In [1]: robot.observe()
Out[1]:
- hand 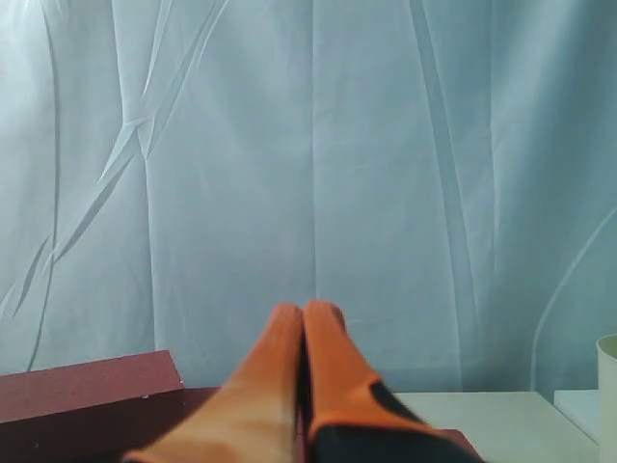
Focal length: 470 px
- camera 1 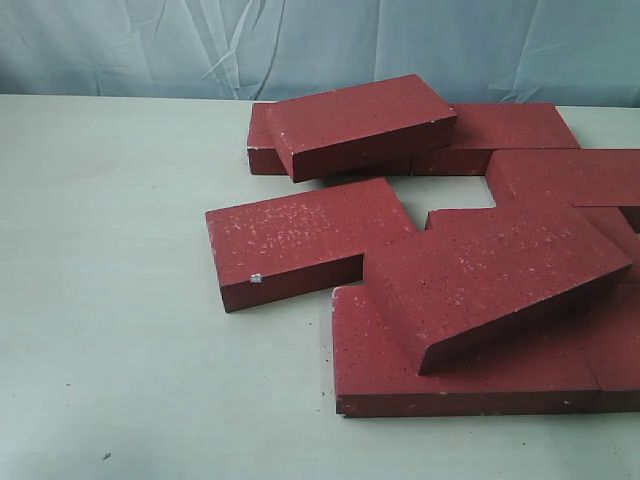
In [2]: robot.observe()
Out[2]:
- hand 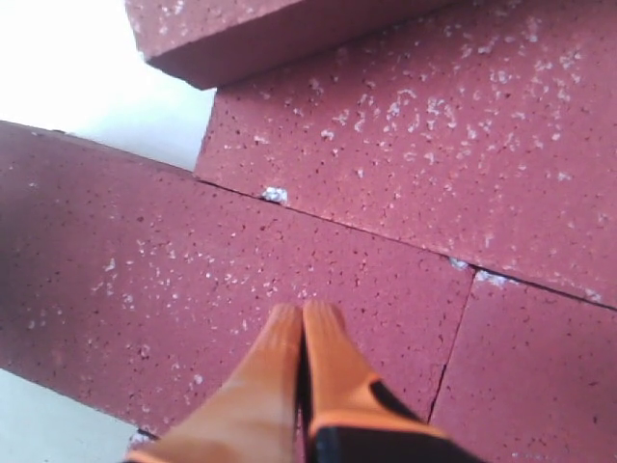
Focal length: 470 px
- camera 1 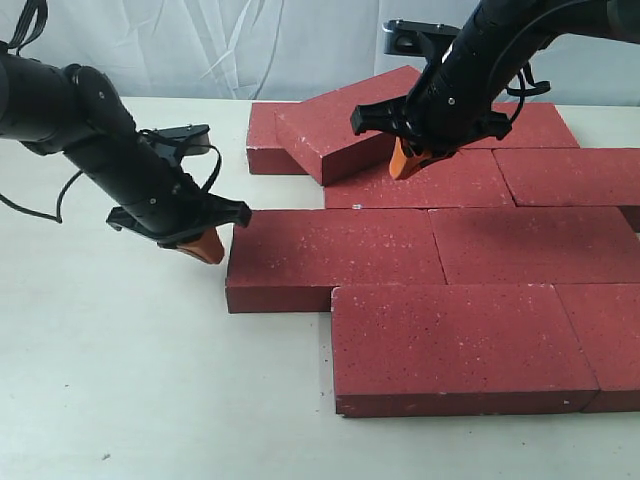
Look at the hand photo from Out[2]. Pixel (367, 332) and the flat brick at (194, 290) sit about 7.9 centimetres from each other.
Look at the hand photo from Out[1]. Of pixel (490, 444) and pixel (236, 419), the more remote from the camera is pixel (490, 444).
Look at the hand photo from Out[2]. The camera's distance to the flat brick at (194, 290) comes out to 21.5 centimetres.
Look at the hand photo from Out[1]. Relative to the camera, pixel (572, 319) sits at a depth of 73.7 centimetres.
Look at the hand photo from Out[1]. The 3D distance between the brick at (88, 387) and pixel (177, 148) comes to 34.1 centimetres.
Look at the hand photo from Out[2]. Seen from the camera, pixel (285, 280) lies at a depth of 20.8 centimetres.
